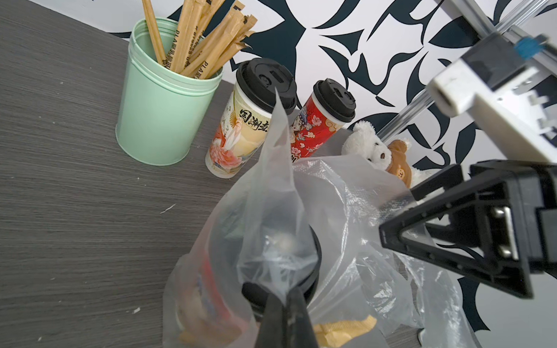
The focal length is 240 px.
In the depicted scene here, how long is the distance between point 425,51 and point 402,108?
0.20 meters

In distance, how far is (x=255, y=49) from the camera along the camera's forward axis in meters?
0.57

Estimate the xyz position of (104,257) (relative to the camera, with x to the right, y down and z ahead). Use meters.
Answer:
(-0.187, 0.084, 0.267)

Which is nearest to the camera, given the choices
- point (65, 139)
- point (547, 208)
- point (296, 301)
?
point (296, 301)

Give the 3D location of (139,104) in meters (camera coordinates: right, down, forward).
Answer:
(-0.159, -0.075, 0.278)

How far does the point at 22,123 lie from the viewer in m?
0.29

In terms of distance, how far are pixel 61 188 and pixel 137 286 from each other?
13.4 cm

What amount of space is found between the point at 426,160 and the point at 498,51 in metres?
0.73

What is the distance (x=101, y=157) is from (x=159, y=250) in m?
0.14

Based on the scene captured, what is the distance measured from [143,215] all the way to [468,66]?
13.97 inches

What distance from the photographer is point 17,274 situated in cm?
22.5

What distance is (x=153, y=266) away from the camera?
28.9 centimetres

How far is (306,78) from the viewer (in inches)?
26.13

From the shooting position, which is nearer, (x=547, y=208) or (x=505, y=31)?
(x=547, y=208)

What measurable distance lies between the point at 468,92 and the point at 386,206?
9.2 centimetres

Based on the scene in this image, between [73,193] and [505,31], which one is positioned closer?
[73,193]

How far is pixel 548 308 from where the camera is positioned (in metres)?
0.53

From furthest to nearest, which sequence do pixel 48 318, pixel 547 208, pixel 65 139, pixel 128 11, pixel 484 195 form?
pixel 128 11 > pixel 65 139 > pixel 48 318 > pixel 484 195 > pixel 547 208

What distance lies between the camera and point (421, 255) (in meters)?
0.17

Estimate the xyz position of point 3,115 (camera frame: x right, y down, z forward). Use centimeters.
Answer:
(-31.8, -6.4, 28.3)

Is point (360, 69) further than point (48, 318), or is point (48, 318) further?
point (360, 69)

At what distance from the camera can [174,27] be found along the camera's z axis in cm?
30.9

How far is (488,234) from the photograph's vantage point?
0.487ft
